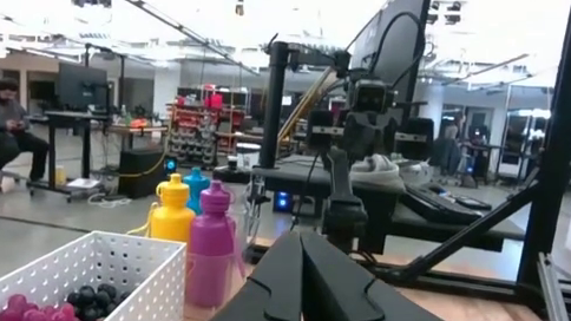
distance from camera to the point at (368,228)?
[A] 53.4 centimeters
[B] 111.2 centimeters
B
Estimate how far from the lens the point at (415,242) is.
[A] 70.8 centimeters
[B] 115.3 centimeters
B
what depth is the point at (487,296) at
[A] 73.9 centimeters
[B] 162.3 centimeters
A
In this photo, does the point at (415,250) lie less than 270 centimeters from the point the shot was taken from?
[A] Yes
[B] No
A
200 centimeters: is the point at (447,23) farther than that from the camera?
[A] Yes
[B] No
A
